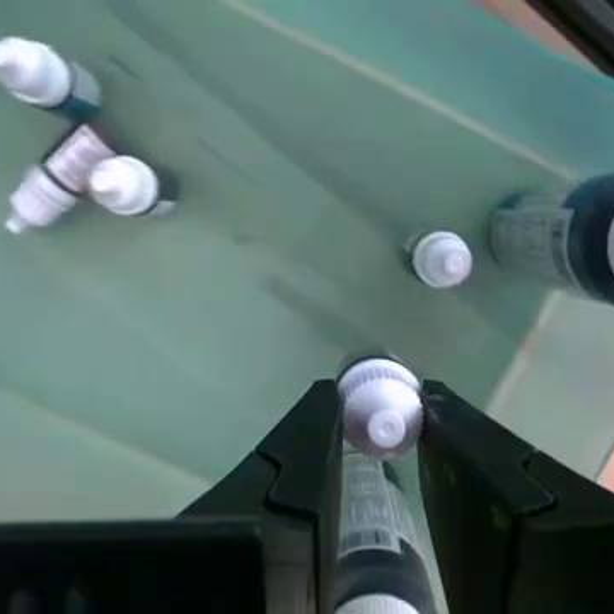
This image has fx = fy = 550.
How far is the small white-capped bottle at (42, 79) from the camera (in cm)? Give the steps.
True span ≈ 1.8 cm
Endpoints: (32, 105), (54, 51)
Apparent span = √((54 - 32)² + (105 - 51)²) = 58 px
Distance from the camera = focal length · true span / apparent span = 550 · 1.8 / 58 = 17.1 cm
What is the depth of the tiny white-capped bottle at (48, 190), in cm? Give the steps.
True span ≈ 4.8 cm
Endpoints: (8, 230), (103, 136)
Apparent span = √((103 - 8)² + (230 - 136)²) = 134 px
Distance from the camera = focal length · true span / apparent span = 550 · 4.8 / 134 = 19.7 cm
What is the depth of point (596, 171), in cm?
20.5
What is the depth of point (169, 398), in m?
0.219
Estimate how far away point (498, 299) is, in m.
0.213
